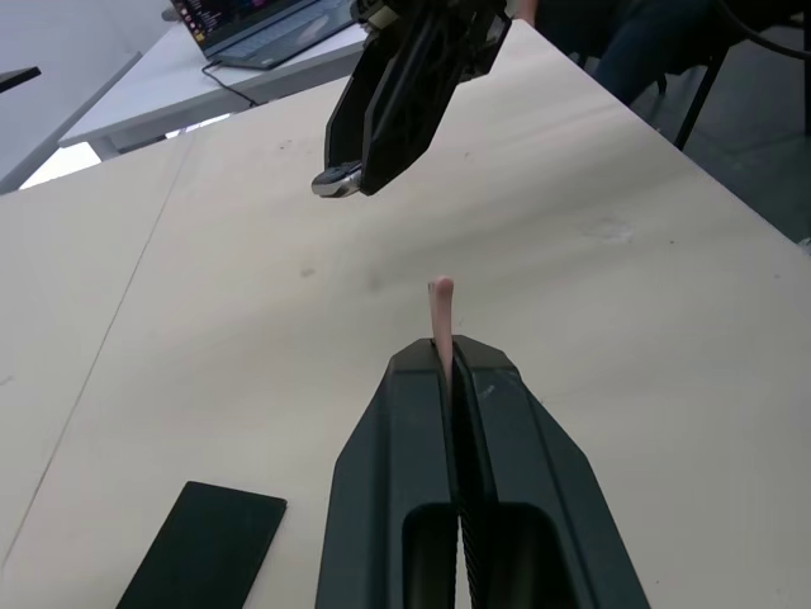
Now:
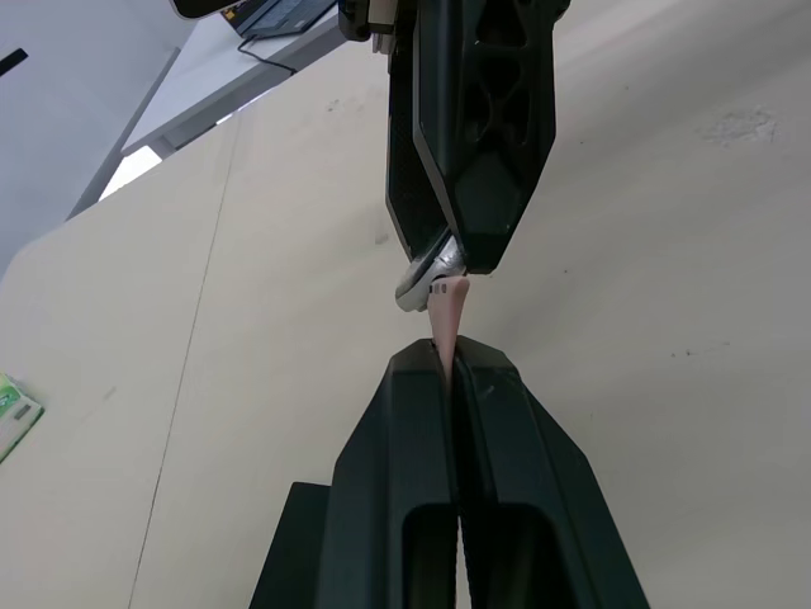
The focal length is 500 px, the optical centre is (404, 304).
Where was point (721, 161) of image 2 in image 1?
[592, 255]
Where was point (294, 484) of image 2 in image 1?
[190, 483]
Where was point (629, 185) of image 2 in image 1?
[521, 261]
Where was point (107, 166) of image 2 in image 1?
[38, 154]
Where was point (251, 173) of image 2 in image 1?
[195, 190]
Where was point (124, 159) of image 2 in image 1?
[60, 150]
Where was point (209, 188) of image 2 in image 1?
[150, 197]
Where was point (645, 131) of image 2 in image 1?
[541, 220]
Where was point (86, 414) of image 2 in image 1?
out of view
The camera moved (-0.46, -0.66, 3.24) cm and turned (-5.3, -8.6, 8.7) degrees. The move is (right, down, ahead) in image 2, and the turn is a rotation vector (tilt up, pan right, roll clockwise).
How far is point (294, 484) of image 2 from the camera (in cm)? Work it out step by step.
Match in image 1: (190, 483)
Lens distortion: small
With the camera's turn undone = (190, 483) rotated by (5.3, 8.6, -8.7) degrees = (302, 448)
Disparity in y = 448 - 484 = -36 px
Pixels from centre = 448 - 304 = 144 px
Depth = (focal length * move down - pixels from centre * move ahead) / disparity = (500 * (-0.66) - 144 * 3.24) / (-36) = (-330 - 466.56) / (-36) = -796.56 / (-36) = 22.1 cm
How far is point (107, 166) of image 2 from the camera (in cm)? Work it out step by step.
Match in image 1: (38, 154)
Lens distortion: small
With the camera's turn undone = (38, 154) rotated by (5.3, 8.6, -8.7) degrees = (115, 168)
Disparity in x = 115 - 107 = 8 px, too small to triangulate
Depth by eye ~ 96.4 cm
